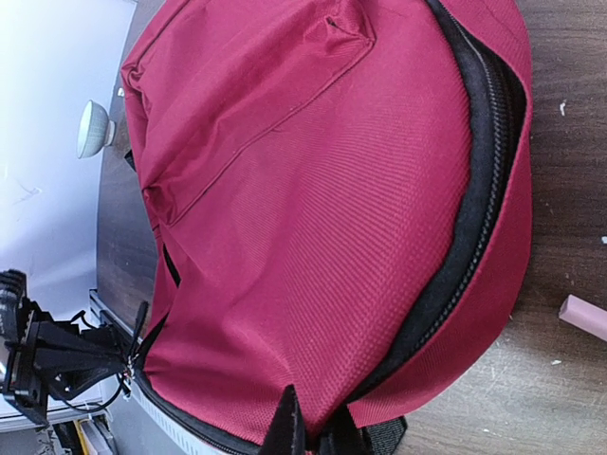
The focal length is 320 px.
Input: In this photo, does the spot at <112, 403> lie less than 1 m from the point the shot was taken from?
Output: Yep
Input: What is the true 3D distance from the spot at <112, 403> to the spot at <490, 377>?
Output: 0.718 m
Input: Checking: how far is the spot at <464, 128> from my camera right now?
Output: 0.092 m
